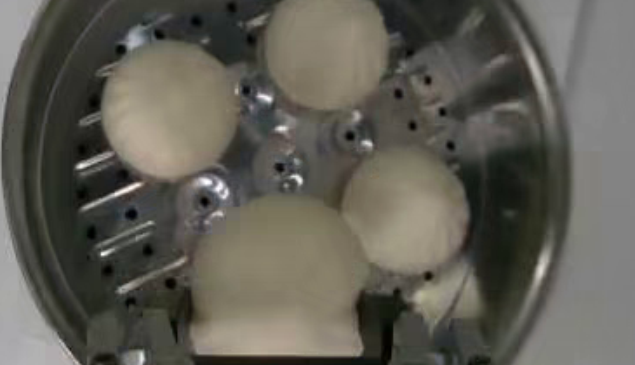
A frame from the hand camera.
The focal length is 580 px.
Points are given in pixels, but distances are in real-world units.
Q: Distance between the spot at pixel (587, 181) and the spot at pixel (86, 68) please
A rough figure will do. Answer in a sentence.
A: The distance of the spot at pixel (587, 181) from the spot at pixel (86, 68) is about 493 mm.
Q: Distance between the spot at pixel (214, 56) and the spot at pixel (557, 150) please
A rough figure will do. Answer in a sentence.
A: The distance of the spot at pixel (214, 56) from the spot at pixel (557, 150) is about 203 mm.
Q: Distance between the spot at pixel (465, 33) and the spot at pixel (153, 63) please
A rough figure will do. Answer in a sentence.
A: The distance of the spot at pixel (465, 33) from the spot at pixel (153, 63) is about 190 mm.
Q: Give the depth of the spot at pixel (70, 117) relative to the camera. A rough figure will do. Answer in a sentence.
A: The camera depth at the spot at pixel (70, 117) is 314 mm.
Q: Which one's further back, the spot at pixel (465, 33) or the spot at pixel (153, 63)? Answer in a sentence.
A: Comparing the spot at pixel (465, 33) with the spot at pixel (153, 63), the object at greater depth is the spot at pixel (465, 33).
Q: Which would the camera see as farther away: the spot at pixel (587, 181) or the spot at pixel (214, 56)? Answer in a sentence.
A: Comparing how far the spot at pixel (587, 181) and the spot at pixel (214, 56) are from the camera, the farther is the spot at pixel (587, 181).
Q: From the camera's point of view, is the spot at pixel (86, 68) more than 600 mm away?
A: no
Q: What's the camera's distance to the spot at pixel (557, 150)? A rough figure will do. Answer in a sentence.
A: The z-distance from the camera to the spot at pixel (557, 150) is 330 mm.
